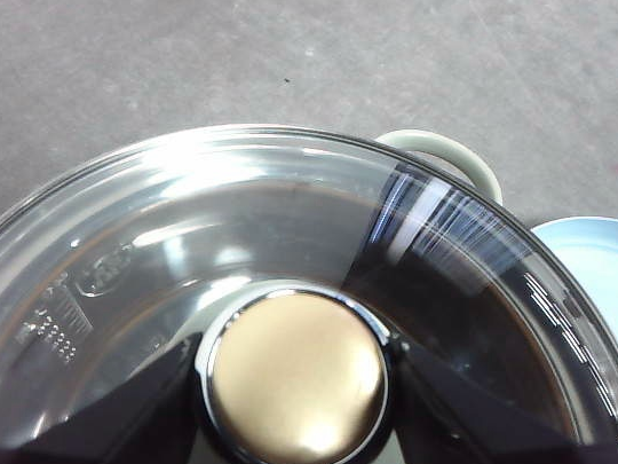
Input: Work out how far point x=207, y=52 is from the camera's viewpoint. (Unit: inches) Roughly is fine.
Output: About 18 in.
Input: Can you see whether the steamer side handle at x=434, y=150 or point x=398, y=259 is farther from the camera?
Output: The steamer side handle at x=434, y=150.
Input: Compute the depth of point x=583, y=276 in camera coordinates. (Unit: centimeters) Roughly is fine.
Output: About 36 cm.
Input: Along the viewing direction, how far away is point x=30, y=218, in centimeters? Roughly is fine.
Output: About 19 cm.
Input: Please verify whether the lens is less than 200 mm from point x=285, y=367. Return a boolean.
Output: True
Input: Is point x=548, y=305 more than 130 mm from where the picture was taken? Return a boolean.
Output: True
